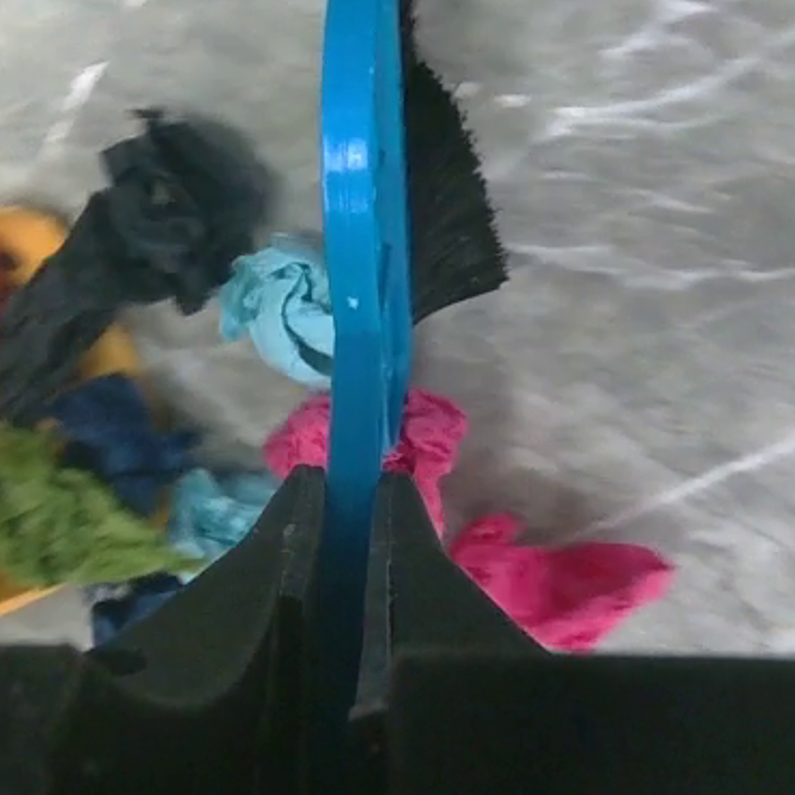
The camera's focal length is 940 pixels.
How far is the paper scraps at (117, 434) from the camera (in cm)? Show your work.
Real size ≈ 3.6 cm
Edges: (66, 392), (173, 481)
Size in the image = √((173 - 66)² + (481 - 392)²) = 139 px
Distance = focal length × real size / size in the image = 940 × 3.6 / 139 = 24.3 cm
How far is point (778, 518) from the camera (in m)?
0.260
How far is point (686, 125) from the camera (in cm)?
20.8
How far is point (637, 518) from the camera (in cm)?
26.1
